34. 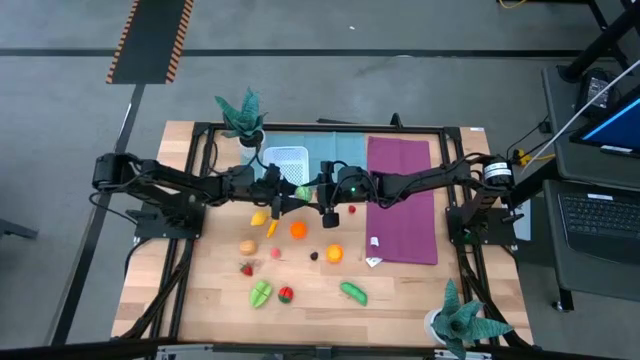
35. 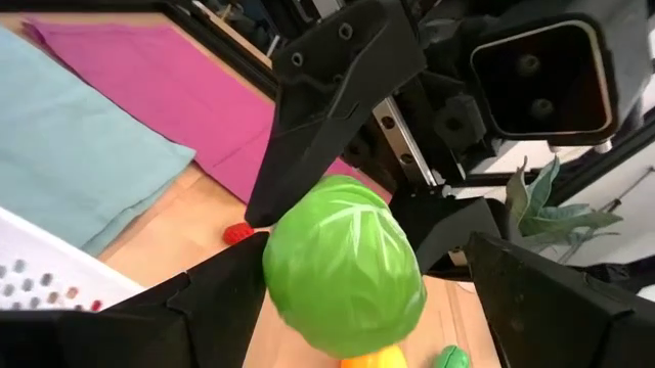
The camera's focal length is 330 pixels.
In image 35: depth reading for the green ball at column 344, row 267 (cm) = 8.0
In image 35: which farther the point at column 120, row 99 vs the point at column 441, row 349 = point at column 441, row 349
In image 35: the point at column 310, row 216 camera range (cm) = 8.6
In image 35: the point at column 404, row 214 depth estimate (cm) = 15.6
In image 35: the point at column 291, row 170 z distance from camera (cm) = 10.0
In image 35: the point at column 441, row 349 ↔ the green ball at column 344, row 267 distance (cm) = 39.0
